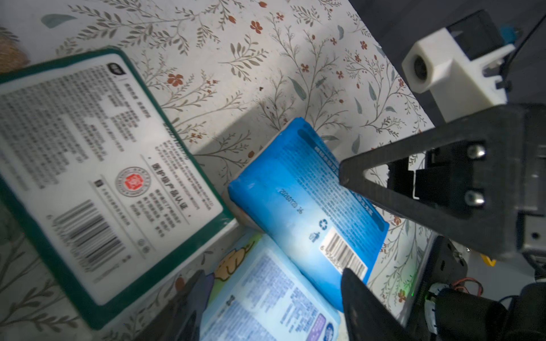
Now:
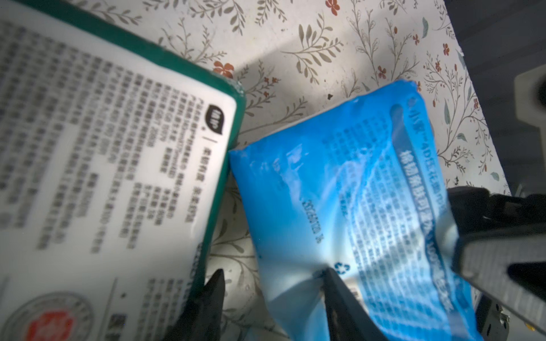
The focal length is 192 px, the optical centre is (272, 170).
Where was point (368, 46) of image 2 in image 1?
[290, 51]
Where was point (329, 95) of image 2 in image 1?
[260, 88]
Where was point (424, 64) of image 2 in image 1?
[344, 58]
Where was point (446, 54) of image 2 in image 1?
[364, 48]
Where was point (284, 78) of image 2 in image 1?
[222, 79]
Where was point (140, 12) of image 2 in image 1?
hidden
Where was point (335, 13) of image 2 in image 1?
[259, 32]
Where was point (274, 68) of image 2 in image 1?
[214, 73]
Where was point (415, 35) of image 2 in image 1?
[332, 38]
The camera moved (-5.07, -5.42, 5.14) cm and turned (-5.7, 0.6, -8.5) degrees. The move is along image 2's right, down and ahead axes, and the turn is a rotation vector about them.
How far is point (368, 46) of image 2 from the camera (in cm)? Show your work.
Same point in image 1: (290, 51)
Lens distortion: small, but non-square pixels can throw off triangulation
Depth by eye ≈ 19.2 cm
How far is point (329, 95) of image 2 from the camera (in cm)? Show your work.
Same point in image 1: (260, 88)
Lens distortion: small
Without the rotation = (260, 88) rotated by (5.7, -0.6, 8.5) degrees = (272, 63)
Parallax in x = 272 − 329 = -57 px
Pixels from centre = 272 − 272 = 0 px
Depth = (focal length × move right − pixels from centre × move ahead) / parallax = (192 × (-5.07) − 0 × 5.14) / (-57) = (-973.44 − 0) / (-57) = -973.44 / (-57) = 17.1 cm
